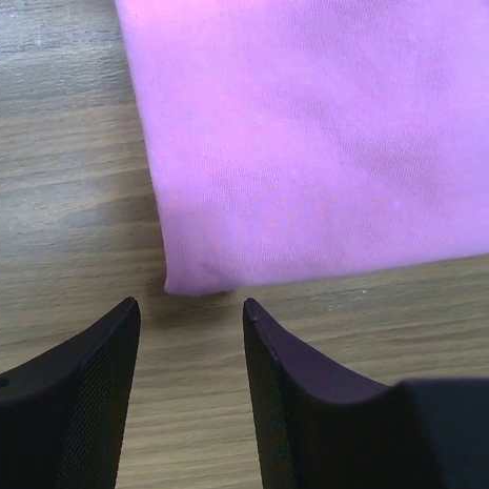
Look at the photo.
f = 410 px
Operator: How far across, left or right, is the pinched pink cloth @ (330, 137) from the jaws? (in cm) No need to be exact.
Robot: 5 cm right.
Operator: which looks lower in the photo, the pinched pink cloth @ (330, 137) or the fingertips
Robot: The fingertips.
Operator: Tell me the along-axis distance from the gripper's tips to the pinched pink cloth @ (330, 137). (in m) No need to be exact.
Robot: Roughly 0.04 m.
